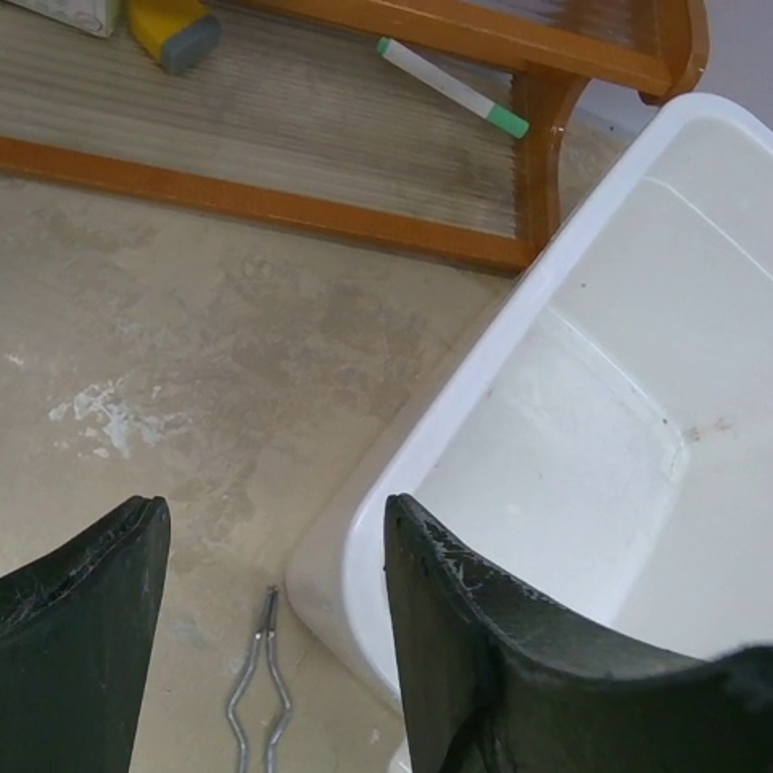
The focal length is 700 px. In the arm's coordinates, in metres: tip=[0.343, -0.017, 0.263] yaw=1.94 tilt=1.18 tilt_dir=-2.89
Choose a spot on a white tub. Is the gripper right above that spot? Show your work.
White tub: at (690, 438)
Spot straight below the gripper: (163, 577)
Gap right in the image ≈ 0.365 m
Gap up in the image ≈ 0.103 m
Image right, in the arm's axes = (cos(yaw), sin(yaw)) = (cos(1.94), sin(1.94)) = (-0.361, 0.933)
Image up, in the arm's axes = (-sin(yaw), cos(yaw)) = (-0.933, -0.361)
Move = gap right × image right + gap up × image up = 0.365 × (-0.361, 0.933) + 0.103 × (-0.933, -0.361) = (-0.228, 0.303) m
Goal = tip + move = (0.343, -0.017) + (-0.228, 0.303) = (0.115, 0.286) m
Distance to move = √((-0.228)² + 0.303²) = 0.379 m
Lined up (within 0.02 m)? 0.379 ≥ 0.02, so no
